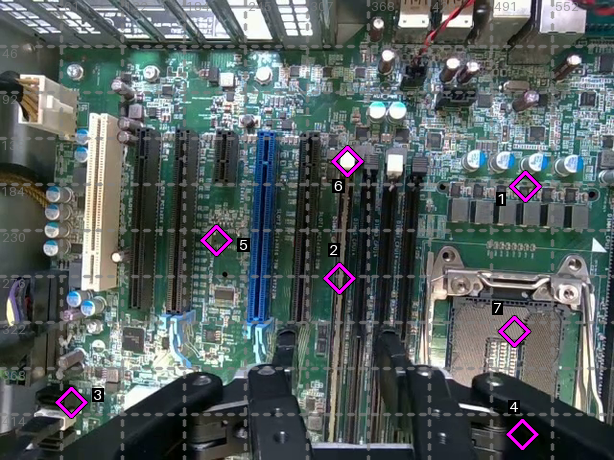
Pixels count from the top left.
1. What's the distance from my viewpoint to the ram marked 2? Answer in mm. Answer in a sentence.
Seen from the camera, the ram marked 2 lies at a depth of 179 mm.
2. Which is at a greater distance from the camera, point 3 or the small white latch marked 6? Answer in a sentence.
Comparing the small white latch marked 6 and point 3, the more distant object is point 3.
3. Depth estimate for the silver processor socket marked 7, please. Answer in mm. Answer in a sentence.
Looking through the camera, the silver processor socket marked 7 is about 173 mm away.
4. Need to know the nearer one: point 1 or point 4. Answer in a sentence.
Of point 1 and point 4, the one in front from the camera's view is point 4.
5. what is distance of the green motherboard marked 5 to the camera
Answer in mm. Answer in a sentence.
The distance from the camera to the green motherboard marked 5 comes out to 190 mm.
